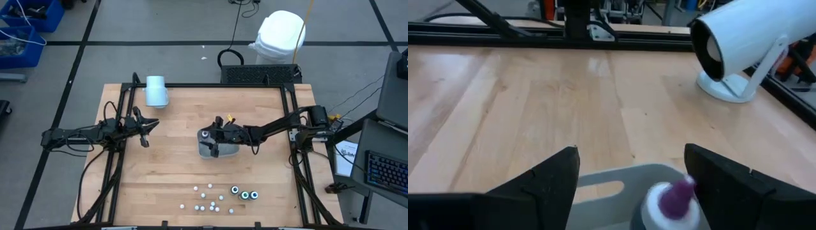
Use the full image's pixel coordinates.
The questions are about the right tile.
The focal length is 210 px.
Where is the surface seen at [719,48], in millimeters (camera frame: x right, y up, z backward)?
(149, 95, -290)

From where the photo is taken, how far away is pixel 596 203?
0.517ft

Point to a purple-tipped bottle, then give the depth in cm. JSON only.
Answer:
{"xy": [673, 201], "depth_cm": 9.7}

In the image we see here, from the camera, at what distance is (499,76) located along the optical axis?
1.166 ft

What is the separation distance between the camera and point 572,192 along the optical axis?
0.303 feet

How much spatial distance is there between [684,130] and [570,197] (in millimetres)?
238

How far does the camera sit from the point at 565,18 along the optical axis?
0.434m

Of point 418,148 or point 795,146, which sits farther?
point 795,146

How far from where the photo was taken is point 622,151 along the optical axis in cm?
25.9

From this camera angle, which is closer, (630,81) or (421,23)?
(630,81)

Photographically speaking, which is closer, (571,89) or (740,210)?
(740,210)

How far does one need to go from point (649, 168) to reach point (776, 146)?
0.248m

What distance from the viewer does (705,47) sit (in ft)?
1.174

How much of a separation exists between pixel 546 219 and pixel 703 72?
1.357ft

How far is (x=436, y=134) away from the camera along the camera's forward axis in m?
0.250

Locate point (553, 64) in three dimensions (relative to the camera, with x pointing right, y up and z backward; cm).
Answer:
(-11.6, 9.9, -40.0)

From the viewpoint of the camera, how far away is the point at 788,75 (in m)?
2.195

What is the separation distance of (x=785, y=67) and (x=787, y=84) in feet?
0.629
